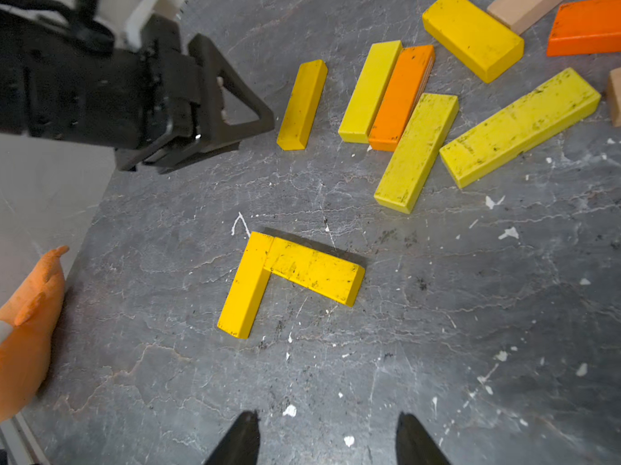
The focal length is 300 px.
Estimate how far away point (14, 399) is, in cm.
39.1
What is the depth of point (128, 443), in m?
0.314
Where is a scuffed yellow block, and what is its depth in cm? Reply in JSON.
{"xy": [432, 118], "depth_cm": 24.0}
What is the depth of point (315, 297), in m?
0.257
